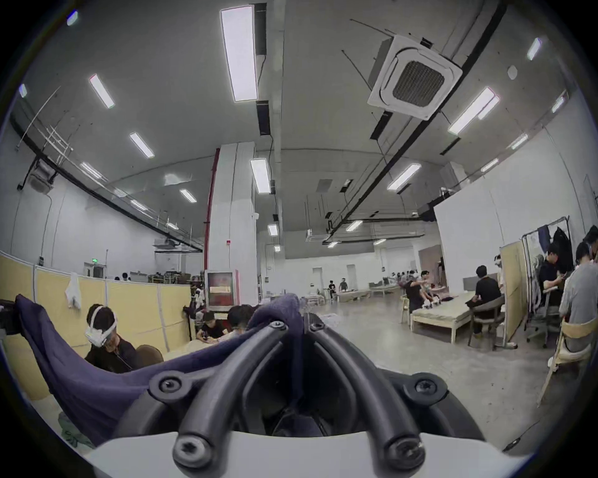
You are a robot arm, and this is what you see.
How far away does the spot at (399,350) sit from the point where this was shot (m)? 2.37
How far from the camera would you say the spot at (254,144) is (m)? 4.62
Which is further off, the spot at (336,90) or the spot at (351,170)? spot at (351,170)
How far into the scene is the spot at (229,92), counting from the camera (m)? 2.89
